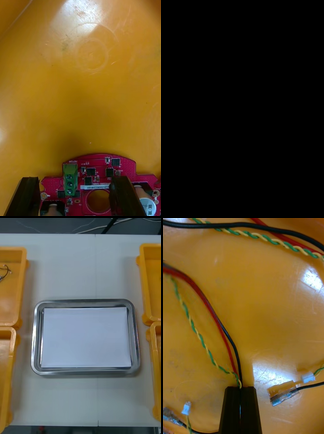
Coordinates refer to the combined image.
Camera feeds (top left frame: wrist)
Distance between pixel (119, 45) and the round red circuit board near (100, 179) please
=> 95 mm
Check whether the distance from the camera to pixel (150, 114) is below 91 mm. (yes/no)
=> no
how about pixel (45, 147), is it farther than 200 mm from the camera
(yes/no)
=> no
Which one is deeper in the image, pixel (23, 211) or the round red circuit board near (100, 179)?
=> the round red circuit board near (100, 179)
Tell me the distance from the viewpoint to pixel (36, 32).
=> 99 mm
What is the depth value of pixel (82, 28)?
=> 100 mm
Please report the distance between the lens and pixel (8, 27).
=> 96 mm
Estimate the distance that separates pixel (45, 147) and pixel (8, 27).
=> 83 mm
